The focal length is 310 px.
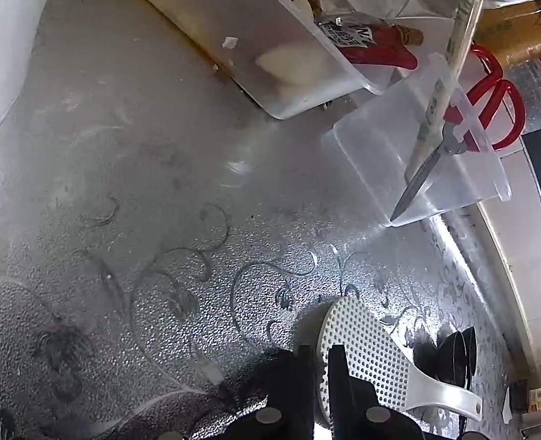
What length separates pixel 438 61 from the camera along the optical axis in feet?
0.449

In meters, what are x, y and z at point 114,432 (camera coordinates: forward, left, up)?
(0.068, 0.050, -0.059)

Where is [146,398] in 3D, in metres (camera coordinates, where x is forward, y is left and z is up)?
(0.079, 0.041, -0.052)

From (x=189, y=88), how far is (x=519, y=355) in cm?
61.9

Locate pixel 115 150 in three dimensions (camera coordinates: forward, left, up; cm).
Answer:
(10.5, 5.9, 2.8)

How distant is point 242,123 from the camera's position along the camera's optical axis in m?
0.155

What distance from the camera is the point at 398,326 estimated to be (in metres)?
0.181

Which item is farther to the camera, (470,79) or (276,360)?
(470,79)

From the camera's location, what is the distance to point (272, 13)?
11.8 cm

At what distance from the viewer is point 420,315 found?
0.206m

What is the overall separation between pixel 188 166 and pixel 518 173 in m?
0.308

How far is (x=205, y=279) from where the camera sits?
0.111 meters

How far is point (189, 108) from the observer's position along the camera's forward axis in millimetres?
135

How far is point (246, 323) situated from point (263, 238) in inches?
1.51

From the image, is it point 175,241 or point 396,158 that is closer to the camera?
point 175,241

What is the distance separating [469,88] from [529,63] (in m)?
0.095

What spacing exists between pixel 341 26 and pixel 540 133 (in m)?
0.309

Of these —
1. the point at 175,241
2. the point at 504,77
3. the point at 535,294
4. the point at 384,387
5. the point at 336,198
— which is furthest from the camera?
the point at 535,294

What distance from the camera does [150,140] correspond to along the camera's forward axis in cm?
11.6

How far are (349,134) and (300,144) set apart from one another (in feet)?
0.125

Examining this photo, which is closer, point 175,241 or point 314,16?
point 175,241

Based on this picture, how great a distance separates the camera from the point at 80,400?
0.066m

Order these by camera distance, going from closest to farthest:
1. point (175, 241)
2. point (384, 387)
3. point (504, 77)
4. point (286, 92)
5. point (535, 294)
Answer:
1. point (175, 241)
2. point (384, 387)
3. point (286, 92)
4. point (504, 77)
5. point (535, 294)
